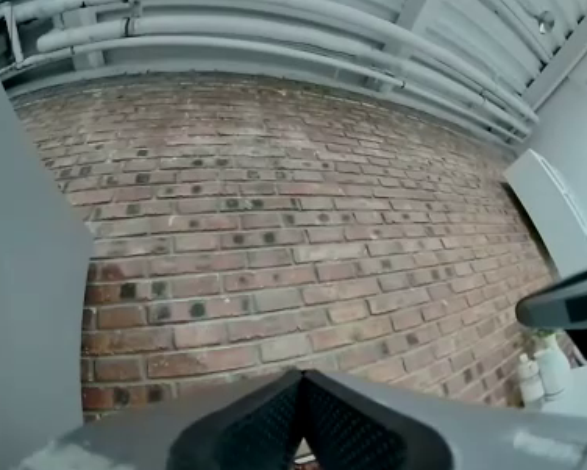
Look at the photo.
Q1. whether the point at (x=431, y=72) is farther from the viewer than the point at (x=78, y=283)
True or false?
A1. true

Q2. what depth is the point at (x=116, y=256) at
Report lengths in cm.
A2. 49.7 centimetres from the camera.

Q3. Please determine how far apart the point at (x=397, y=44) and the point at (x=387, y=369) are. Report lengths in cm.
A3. Best guess: 160.4 centimetres.

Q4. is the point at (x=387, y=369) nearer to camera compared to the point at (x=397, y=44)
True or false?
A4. true

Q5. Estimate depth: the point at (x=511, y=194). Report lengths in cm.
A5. The camera is 128.0 centimetres from the point at (x=511, y=194).

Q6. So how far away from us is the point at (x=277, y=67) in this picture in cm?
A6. Its depth is about 115.8 centimetres.

